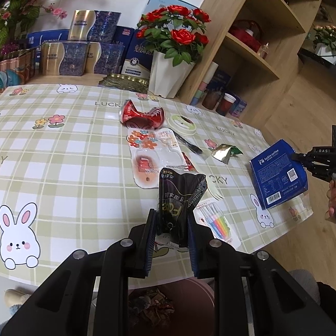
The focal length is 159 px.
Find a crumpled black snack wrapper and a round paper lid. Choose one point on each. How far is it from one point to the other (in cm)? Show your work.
Crumpled black snack wrapper: pixel (180, 199), depth ≈ 14.0 cm
Round paper lid: pixel (182, 124), depth ≈ 42.1 cm
Offset in the image plane ≈ 15.7 cm
Depth offset = 42.1 - 14.0 = 28.1 cm
Distance = √(offset in the image plane² + depth offset²) = √(15.7² + 28.1²) = 32.2 cm
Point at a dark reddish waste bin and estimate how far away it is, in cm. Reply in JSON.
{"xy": [171, 304], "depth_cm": 41.3}
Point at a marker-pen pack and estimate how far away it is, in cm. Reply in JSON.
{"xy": [213, 222], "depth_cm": 25.3}
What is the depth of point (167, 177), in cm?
15.4
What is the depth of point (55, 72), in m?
0.477
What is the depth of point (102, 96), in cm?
40.7
